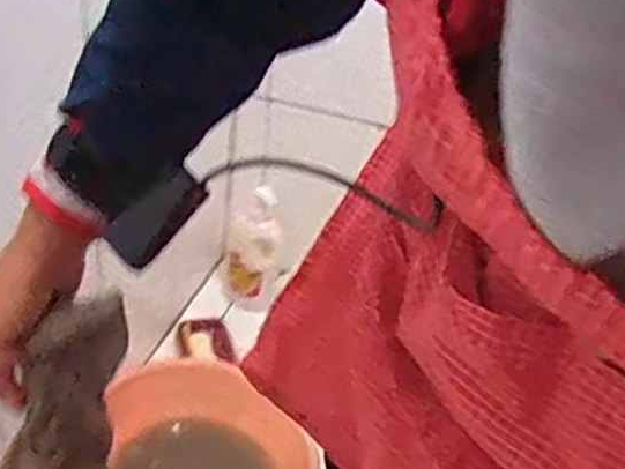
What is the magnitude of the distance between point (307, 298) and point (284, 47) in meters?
0.240

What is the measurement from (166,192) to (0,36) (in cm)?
39.0

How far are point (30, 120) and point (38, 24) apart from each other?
0.103 metres

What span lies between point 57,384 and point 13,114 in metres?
0.400

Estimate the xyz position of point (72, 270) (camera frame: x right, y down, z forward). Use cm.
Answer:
(-16.0, 2.4, 49.8)

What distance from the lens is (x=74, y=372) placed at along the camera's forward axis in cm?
50.9

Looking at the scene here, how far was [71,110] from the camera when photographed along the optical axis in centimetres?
46.5

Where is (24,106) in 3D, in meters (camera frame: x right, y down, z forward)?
(-0.311, -0.138, 0.813)

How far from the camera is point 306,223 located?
4.568 ft

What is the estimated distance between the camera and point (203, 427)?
1.218 meters

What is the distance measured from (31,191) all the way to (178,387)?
2.757 feet

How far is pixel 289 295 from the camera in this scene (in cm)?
64.6

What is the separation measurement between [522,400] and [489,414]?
0.075 ft

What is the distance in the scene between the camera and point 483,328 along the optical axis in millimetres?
399

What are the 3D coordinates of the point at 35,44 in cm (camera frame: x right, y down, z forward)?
(-29.4, -20.1, 80.0)

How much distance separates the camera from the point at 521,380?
40.7 cm

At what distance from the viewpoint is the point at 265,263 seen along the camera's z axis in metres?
1.461

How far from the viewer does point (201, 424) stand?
1.223 metres
